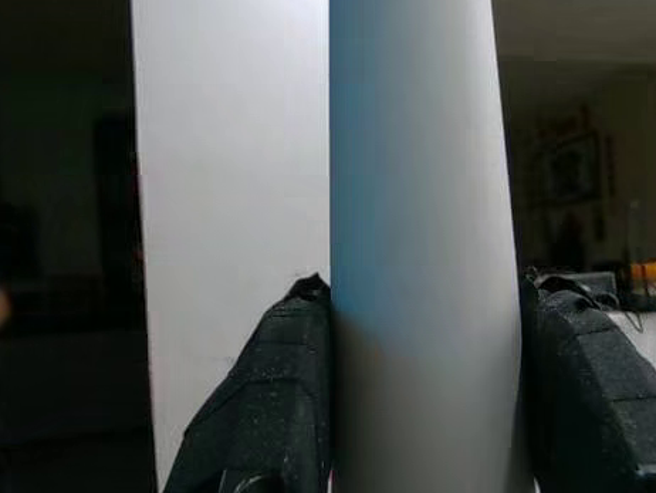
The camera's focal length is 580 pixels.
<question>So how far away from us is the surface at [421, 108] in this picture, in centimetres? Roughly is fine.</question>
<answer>The surface at [421, 108] sits about 9 centimetres away.</answer>
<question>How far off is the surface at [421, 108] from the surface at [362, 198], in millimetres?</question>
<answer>Around 16 millimetres.</answer>
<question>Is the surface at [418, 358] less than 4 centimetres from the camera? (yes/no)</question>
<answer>No</answer>
